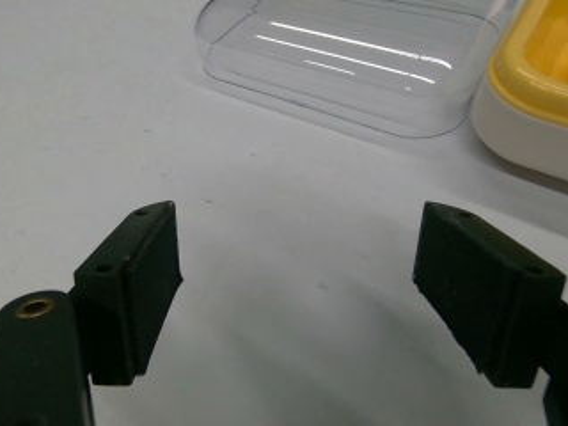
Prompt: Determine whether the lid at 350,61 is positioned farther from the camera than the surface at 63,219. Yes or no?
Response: yes

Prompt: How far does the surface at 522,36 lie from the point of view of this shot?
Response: 5.0 inches

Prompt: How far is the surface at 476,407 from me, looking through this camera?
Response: 4.0 inches

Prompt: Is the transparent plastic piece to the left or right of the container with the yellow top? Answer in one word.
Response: Left

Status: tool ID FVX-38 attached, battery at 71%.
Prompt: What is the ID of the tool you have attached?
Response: FVX-38

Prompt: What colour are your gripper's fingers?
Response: Your gripper's fingers are black.

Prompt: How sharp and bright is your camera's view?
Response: Slightly soft and grainy, moderately lit

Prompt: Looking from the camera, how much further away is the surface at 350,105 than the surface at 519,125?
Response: 1.9 inches

